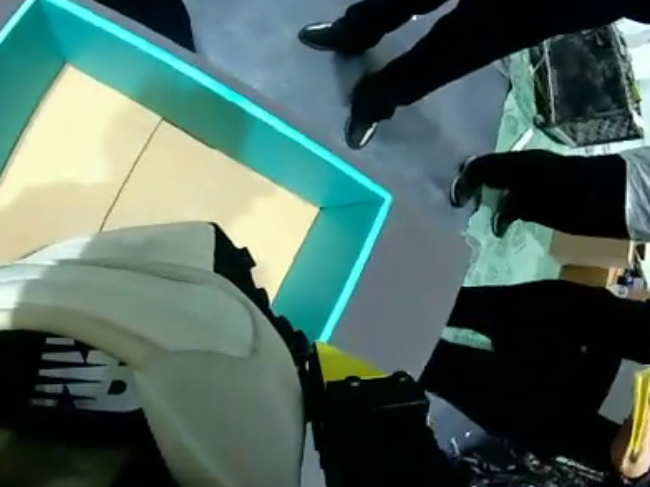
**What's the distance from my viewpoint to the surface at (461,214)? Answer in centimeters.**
Somewhere near 156.9 cm.

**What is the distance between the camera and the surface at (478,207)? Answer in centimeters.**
161.8 cm, roughly.

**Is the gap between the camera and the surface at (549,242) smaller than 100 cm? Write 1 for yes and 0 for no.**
0

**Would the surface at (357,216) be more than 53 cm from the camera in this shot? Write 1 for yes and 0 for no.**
0

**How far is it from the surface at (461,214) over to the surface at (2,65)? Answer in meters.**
Best guess: 1.671 m.

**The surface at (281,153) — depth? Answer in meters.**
Looks like 0.298 m.

